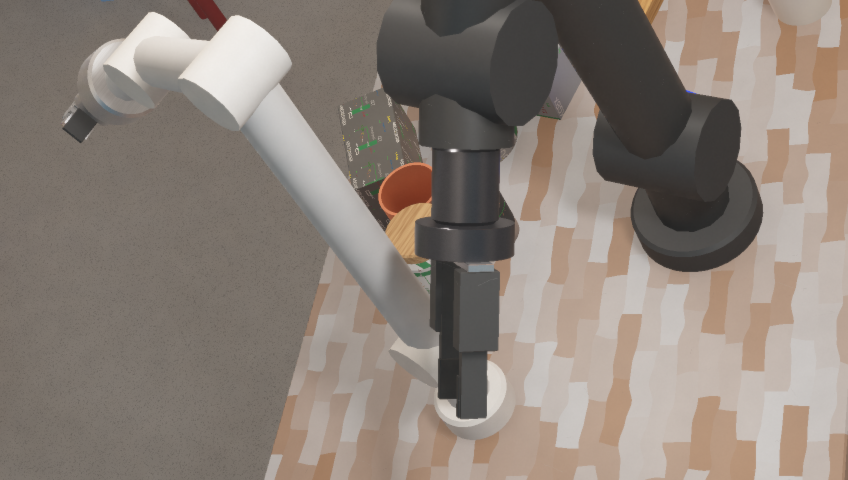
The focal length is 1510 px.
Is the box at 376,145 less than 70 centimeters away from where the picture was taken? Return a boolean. False
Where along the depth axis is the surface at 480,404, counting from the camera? 117 centimeters
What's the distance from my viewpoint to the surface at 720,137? 138 centimeters
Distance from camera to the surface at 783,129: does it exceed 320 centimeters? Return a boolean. False
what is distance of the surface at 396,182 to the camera 159 centimeters
